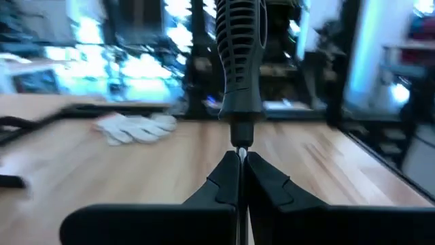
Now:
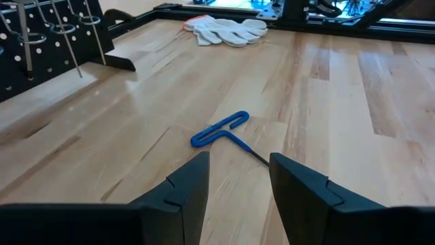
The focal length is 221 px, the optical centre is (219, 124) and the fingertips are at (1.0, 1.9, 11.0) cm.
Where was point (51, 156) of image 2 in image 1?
out of view
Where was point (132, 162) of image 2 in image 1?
out of view
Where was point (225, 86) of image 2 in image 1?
[137, 189]
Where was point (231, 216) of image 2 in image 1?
out of view
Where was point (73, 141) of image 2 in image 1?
out of view
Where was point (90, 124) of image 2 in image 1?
out of view
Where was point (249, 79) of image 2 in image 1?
[160, 178]
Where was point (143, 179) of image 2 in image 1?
out of view
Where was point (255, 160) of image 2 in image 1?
out of view
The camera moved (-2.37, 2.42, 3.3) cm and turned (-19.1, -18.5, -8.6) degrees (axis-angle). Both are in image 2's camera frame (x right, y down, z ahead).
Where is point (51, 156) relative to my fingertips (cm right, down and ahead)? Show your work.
Match in image 1: out of view, so can't triangulate
Estimated depth ≈ 21.9 cm
Right of the camera ≈ -16.9 cm
Down from the camera ≈ 3.2 cm
From the fingertips = (right, down, depth) - fingertips = (-16.9, 3.2, 21.9) - (1.0, 1.9, 11.0) = (-17.9, 1.3, 10.9) cm
Would the fingertips close on that exact spot? no
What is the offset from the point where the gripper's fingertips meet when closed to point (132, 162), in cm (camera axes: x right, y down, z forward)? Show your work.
Match in image 1: out of view, so can't triangulate
Estimated depth ≈ 21.2 cm
Right of the camera = (x - centre x) · depth / focal length = (132 - 219) · 21.2 / 221 = -8.3 cm
Down from the camera = (y - centre y) · depth / focal length = (162 - 124) · 21.2 / 221 = 3.6 cm
From the fingertips = (right, down, depth) - fingertips = (-8.3, 3.6, 21.2) - (1.0, 1.9, 11.0) = (-9.3, 1.7, 10.2) cm
Would the fingertips close on that exact spot? no
